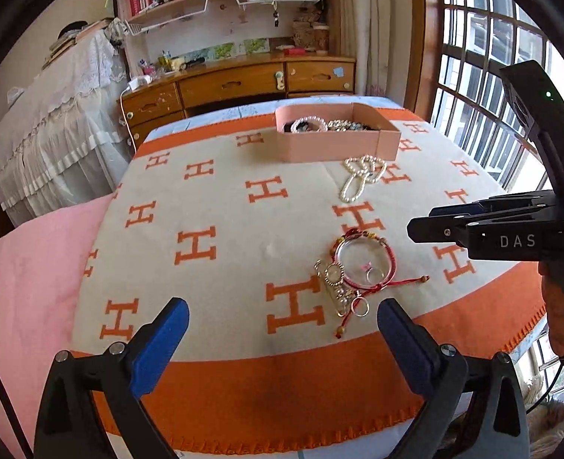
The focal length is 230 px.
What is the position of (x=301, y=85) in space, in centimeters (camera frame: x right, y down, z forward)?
(9.1, -67.3, 91.8)

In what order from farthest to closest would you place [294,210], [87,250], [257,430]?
[87,250]
[294,210]
[257,430]

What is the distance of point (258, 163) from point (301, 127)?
10.8cm

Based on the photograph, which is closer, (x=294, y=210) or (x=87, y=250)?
(x=294, y=210)

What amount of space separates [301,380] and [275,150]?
1.001ft

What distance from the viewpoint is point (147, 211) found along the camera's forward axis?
0.890 ft

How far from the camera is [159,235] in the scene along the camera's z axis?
24.0 cm

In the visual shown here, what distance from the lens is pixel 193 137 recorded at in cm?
41.0

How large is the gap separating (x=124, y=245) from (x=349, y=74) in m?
1.13

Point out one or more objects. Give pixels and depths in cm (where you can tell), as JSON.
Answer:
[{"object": "silver watch", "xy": [334, 274], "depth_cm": 19.2}, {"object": "pink bed", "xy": [32, 274]}, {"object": "pearl necklace", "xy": [362, 176]}, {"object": "barred window", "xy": [479, 94]}, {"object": "wooden desk", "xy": [245, 83], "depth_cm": 88.4}, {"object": "pink box", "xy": [334, 146], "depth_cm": 29.4}]

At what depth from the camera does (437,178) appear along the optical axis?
279 mm

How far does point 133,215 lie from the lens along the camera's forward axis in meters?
0.27

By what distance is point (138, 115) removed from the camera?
0.87 metres

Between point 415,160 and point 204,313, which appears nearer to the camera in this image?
point 204,313

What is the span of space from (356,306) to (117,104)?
4.156 ft

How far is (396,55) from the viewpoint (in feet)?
2.33

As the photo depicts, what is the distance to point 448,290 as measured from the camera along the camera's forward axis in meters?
0.17

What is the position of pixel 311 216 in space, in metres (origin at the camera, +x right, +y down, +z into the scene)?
(0.031, -0.014, 0.241)
